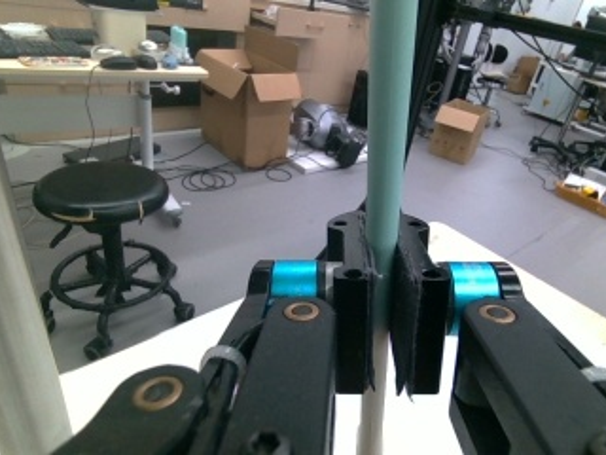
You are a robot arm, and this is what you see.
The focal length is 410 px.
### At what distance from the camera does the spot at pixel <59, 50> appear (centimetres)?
133.6 centimetres

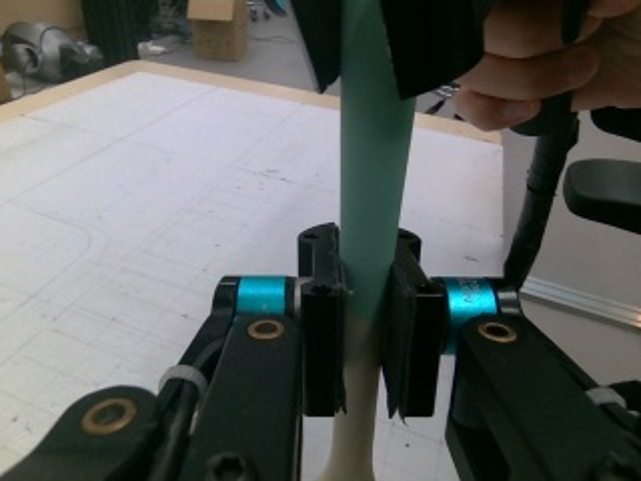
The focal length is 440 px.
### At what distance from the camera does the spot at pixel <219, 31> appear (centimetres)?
271.1 centimetres

